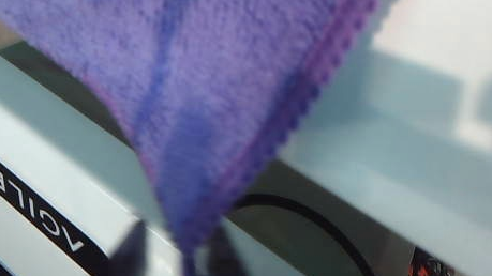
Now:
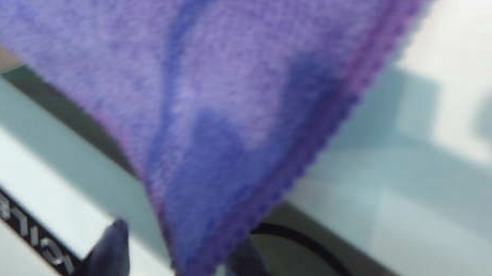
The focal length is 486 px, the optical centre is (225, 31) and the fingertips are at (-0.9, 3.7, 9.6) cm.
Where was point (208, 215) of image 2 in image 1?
[201, 174]
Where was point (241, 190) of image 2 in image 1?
[233, 148]
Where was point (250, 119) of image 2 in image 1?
[238, 76]
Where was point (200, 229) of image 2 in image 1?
[194, 188]
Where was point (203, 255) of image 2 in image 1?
[198, 214]
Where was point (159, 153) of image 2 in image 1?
[147, 114]
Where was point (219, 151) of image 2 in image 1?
[209, 109]
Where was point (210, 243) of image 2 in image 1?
[205, 202]
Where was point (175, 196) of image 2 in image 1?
[166, 156]
